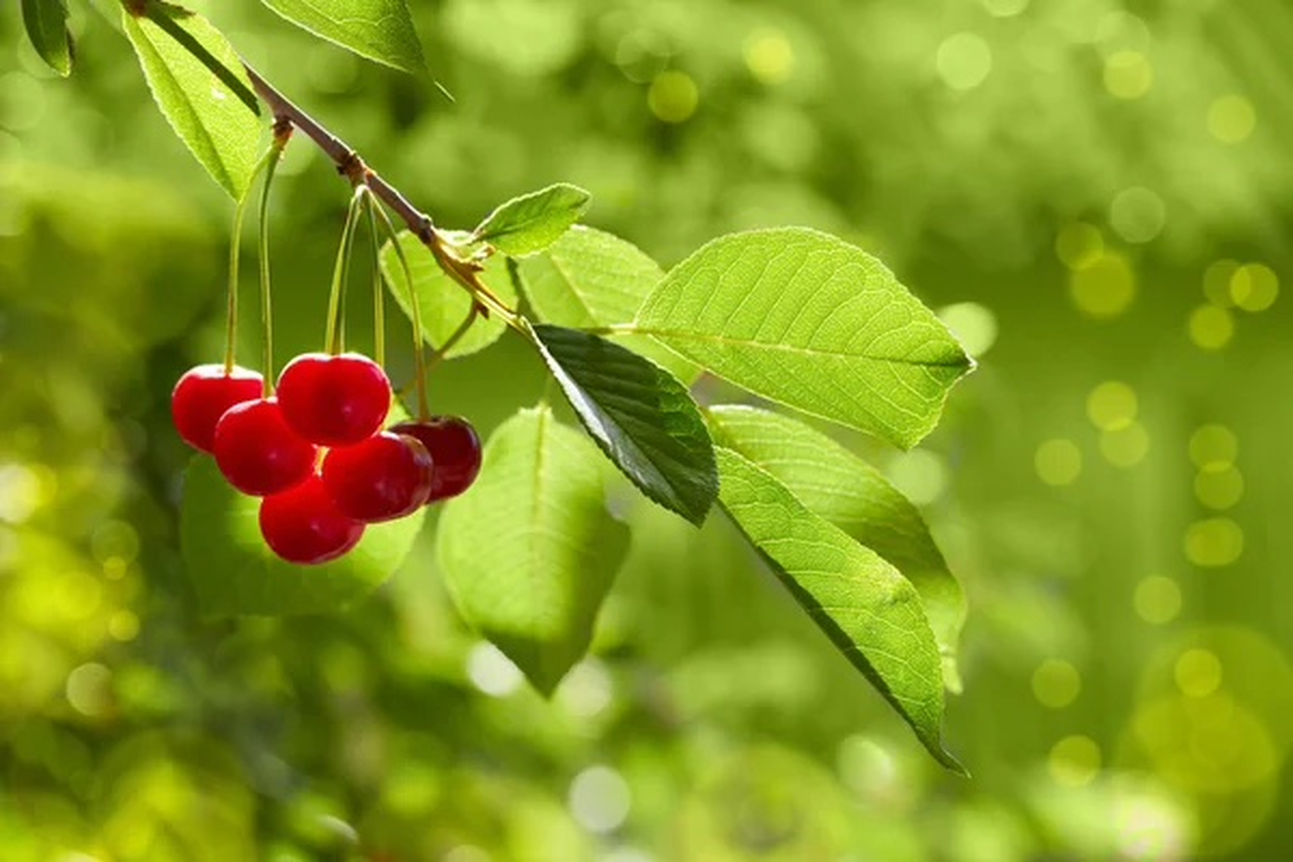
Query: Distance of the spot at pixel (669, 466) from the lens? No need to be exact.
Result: 37 centimetres
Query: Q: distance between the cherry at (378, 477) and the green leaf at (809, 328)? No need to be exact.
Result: 8 centimetres
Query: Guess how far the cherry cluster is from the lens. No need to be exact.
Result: 48 centimetres
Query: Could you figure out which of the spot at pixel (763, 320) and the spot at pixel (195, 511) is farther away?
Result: the spot at pixel (195, 511)
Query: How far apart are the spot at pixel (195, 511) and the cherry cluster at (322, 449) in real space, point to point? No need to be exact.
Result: 4 centimetres
